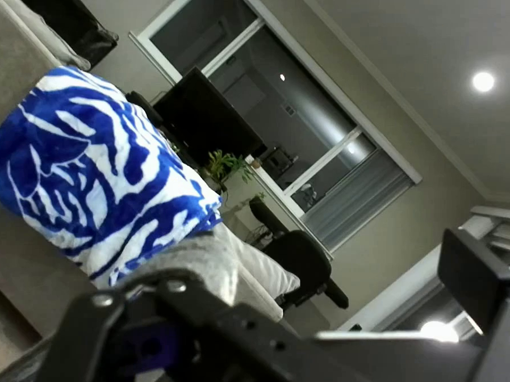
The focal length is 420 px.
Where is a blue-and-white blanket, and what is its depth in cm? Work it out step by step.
Position in the image: (75, 163)
Endpoints: (47, 238), (152, 126)
Span in the image = sqrt((152 - 47)^2 + (238 - 126)^2) = 154 px
True span ≈ 43.7 cm
Distance from the camera = focal length * true span / span in the image = 420 * 43.7 / 154 = 119.2 cm
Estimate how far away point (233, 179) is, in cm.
400.0
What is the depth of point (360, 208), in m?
4.230
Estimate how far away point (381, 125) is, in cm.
423.0
